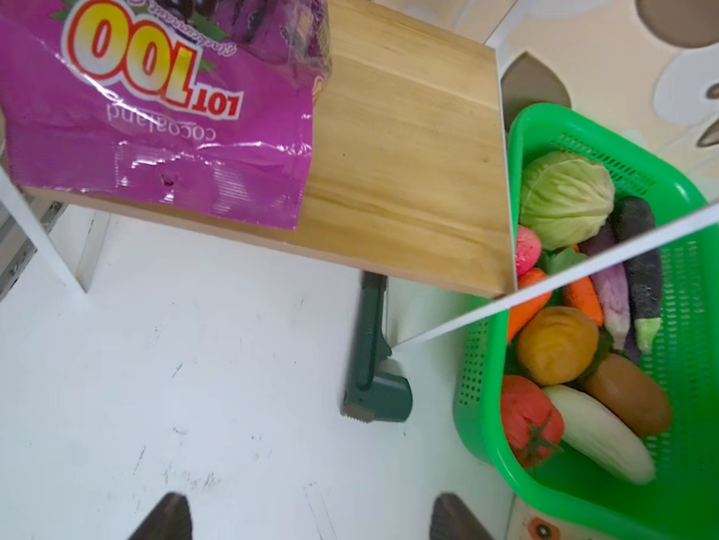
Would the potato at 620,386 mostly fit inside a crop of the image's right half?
Yes.
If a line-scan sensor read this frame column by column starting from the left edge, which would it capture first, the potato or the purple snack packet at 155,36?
The purple snack packet.
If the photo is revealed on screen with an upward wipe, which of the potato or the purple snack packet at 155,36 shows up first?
The potato.
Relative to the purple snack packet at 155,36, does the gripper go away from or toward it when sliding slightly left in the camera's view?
Toward.
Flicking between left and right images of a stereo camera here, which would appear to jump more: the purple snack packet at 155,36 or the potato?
The purple snack packet.
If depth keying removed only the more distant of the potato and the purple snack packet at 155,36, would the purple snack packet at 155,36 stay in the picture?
Yes.
